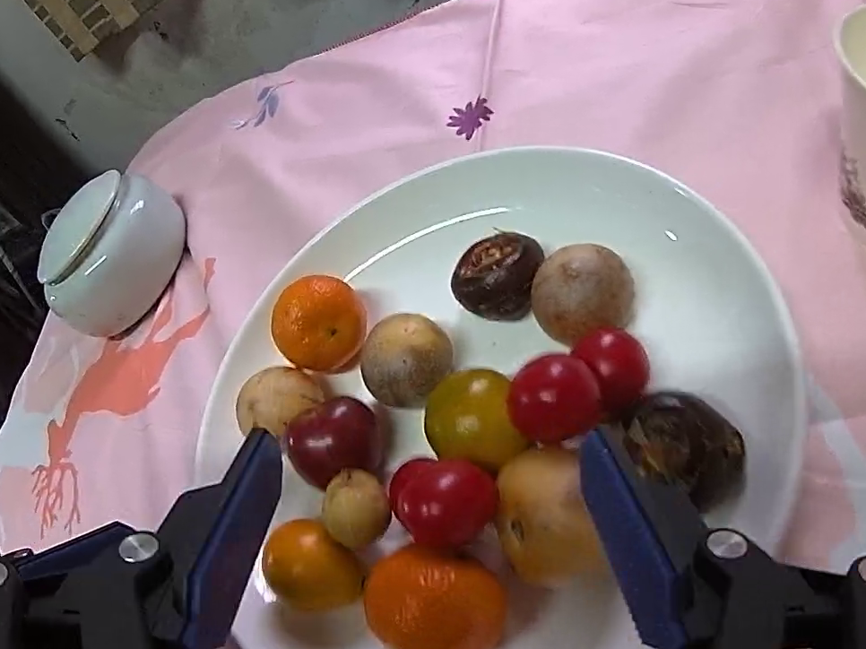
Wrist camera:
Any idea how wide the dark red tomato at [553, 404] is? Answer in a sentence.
It measures about 1.2 inches.

